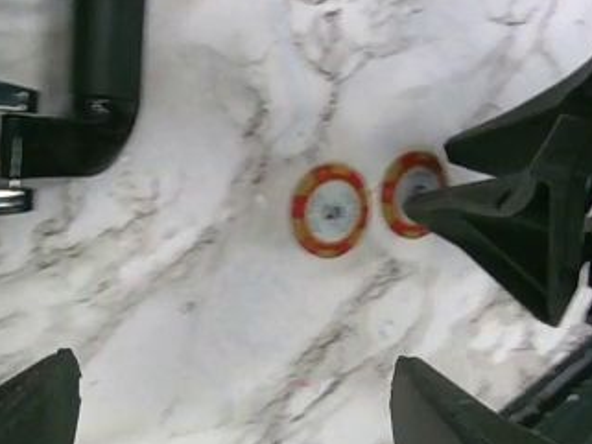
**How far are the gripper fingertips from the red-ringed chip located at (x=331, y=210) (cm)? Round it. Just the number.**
17

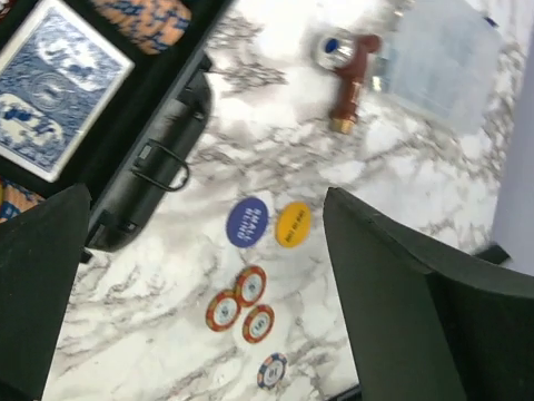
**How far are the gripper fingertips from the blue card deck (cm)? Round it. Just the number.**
14

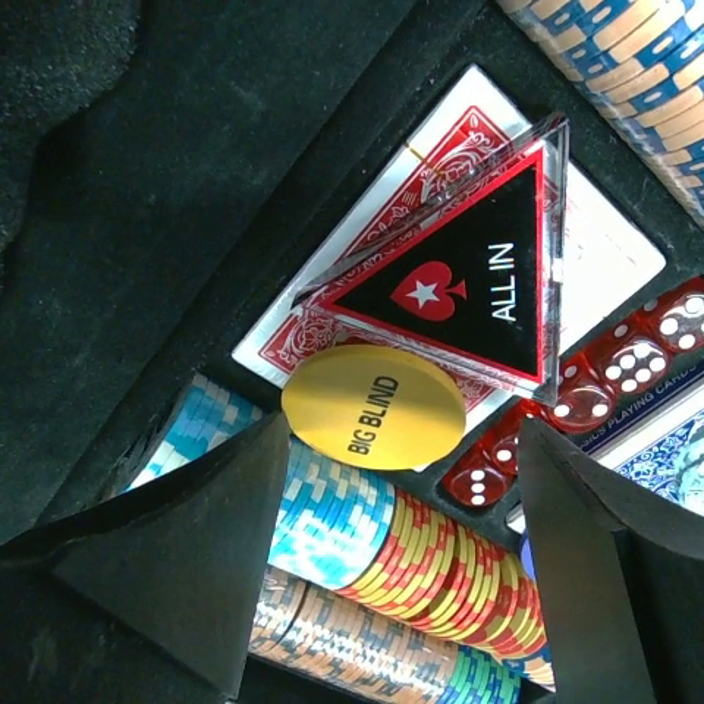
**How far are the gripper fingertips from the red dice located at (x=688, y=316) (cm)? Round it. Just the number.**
8

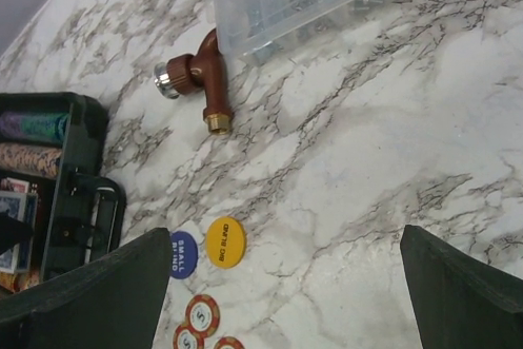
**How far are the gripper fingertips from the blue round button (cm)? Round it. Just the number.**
29

